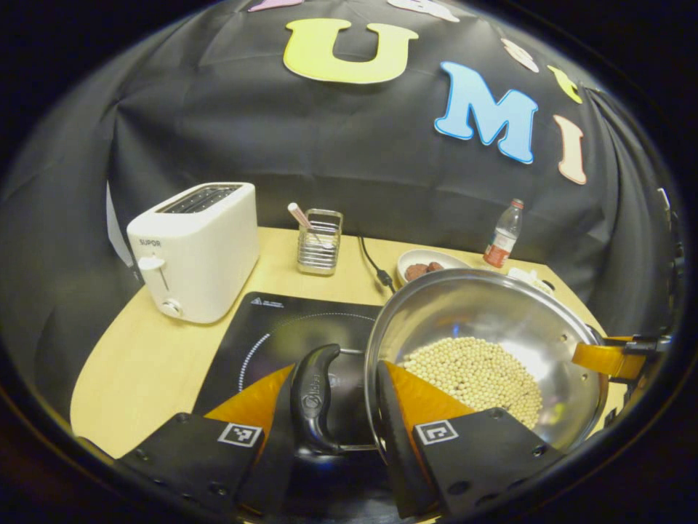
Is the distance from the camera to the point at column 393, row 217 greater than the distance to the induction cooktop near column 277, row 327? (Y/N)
Y
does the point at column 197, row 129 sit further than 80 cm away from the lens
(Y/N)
N
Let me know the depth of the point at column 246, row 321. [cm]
25.8 cm
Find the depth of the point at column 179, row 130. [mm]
395 mm
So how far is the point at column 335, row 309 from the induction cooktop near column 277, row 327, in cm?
8.3 cm
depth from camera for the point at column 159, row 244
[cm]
21.5 cm
